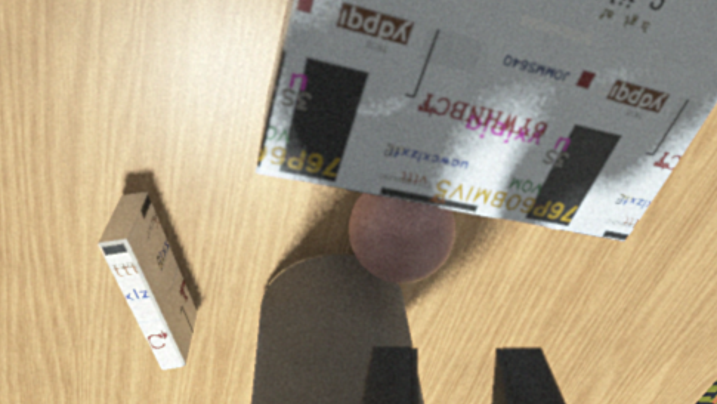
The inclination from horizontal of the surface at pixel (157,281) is 90°.
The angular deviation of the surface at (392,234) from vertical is 52°.
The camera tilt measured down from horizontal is 54°.
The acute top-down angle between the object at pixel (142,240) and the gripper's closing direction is 86°.
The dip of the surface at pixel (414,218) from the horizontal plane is 50°.
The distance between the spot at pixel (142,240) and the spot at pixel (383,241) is 7.2 centimeters.
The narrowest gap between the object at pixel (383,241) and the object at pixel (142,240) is 6.1 centimeters.
